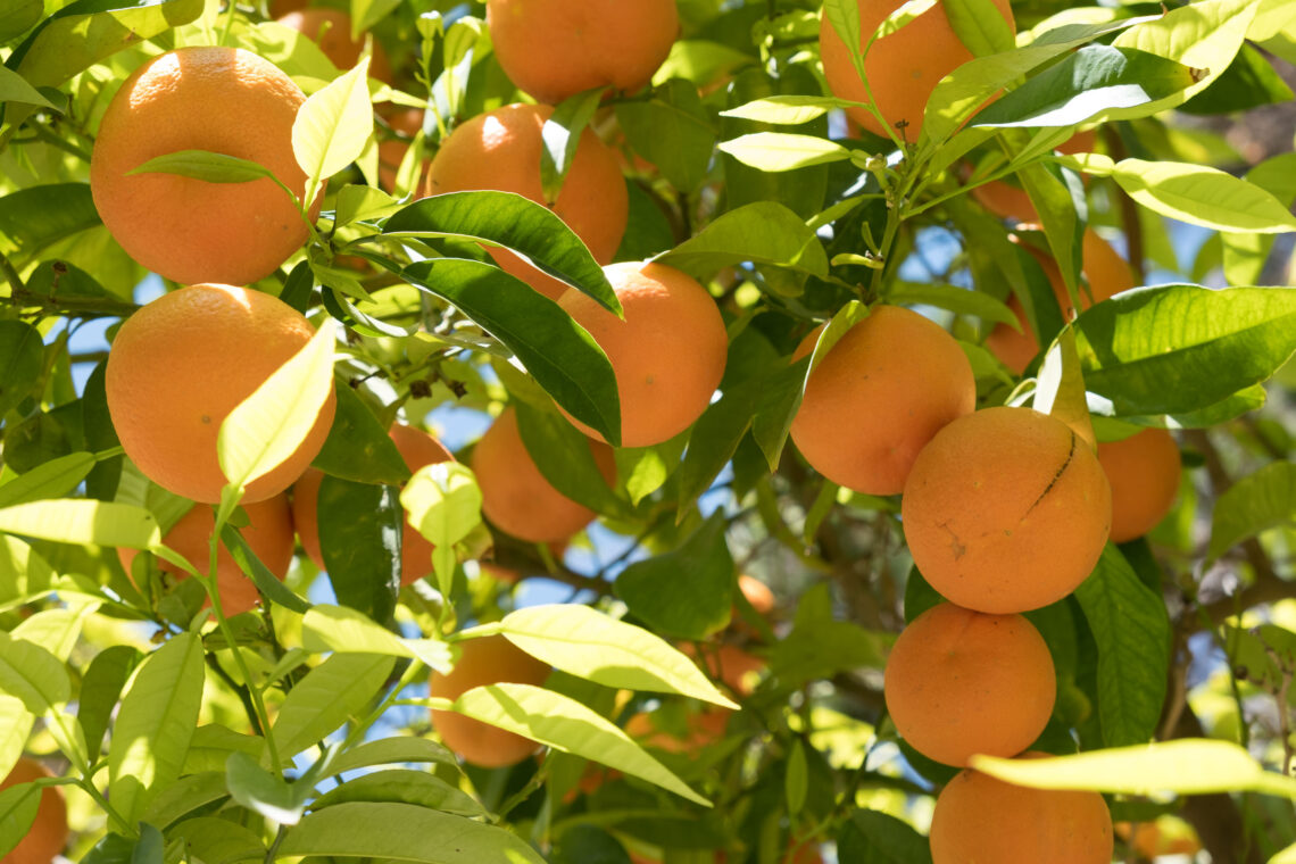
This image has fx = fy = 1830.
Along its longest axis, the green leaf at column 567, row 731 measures 3.1 inches.
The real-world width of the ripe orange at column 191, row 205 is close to 2.8 inches.
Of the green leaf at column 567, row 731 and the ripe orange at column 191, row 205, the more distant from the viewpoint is the ripe orange.
